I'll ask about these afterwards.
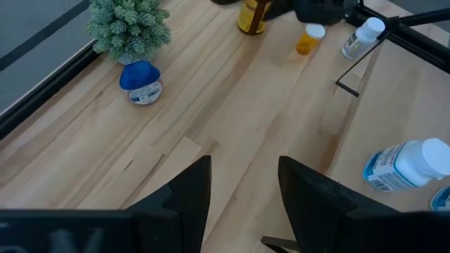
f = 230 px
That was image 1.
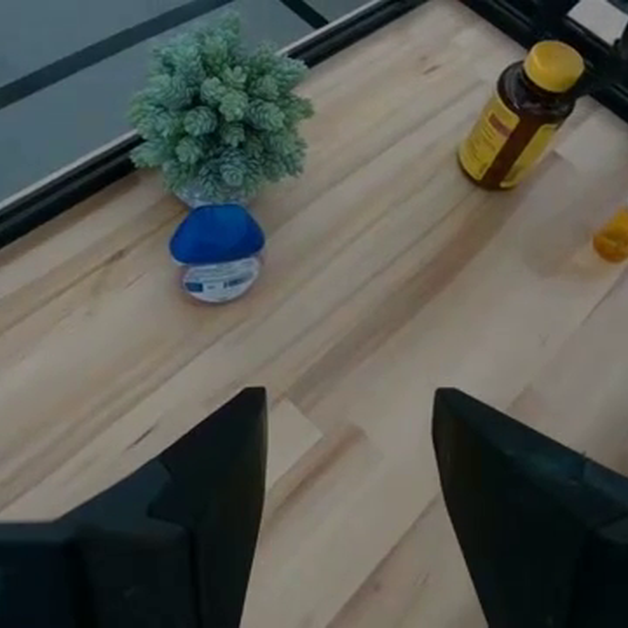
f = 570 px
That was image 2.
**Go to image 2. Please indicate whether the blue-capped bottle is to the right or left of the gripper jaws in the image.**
left

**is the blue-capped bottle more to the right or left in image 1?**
left

